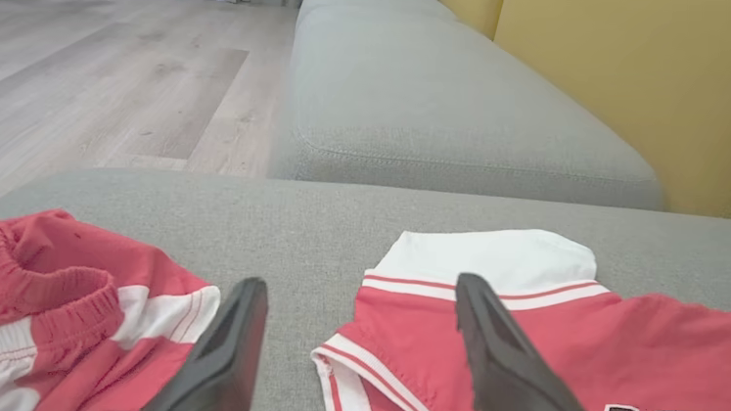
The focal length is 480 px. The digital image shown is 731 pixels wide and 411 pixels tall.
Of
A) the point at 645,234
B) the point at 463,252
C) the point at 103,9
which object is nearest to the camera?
the point at 463,252

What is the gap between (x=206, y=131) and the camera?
4.756 ft

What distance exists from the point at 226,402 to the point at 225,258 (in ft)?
0.853

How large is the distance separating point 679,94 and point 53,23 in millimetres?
2659

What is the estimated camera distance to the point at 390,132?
65.4 cm

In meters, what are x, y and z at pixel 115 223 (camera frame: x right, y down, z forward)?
(-0.186, 0.014, 0.353)

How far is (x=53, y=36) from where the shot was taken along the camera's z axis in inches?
84.28

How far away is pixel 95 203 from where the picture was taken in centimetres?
38.0

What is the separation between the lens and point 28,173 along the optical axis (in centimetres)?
110.6

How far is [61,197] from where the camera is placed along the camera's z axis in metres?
0.388

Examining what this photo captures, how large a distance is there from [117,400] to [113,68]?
6.477 feet

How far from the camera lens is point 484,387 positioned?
3.21 inches

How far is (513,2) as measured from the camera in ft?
4.838

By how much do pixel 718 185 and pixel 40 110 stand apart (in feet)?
5.507

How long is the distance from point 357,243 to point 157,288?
14.6 cm

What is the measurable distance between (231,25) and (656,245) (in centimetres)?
279.7

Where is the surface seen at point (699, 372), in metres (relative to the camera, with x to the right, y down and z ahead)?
(0.197, 0.098, 0.272)

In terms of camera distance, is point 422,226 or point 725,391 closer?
point 725,391

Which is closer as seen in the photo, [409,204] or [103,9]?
[409,204]

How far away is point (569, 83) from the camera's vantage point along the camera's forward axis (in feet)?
3.536

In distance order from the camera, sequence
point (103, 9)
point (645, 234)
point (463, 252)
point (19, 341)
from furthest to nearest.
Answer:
point (103, 9) > point (645, 234) > point (463, 252) > point (19, 341)

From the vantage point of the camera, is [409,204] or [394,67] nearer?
[409,204]

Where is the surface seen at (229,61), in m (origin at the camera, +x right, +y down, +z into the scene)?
(-0.597, -0.631, 2.150)
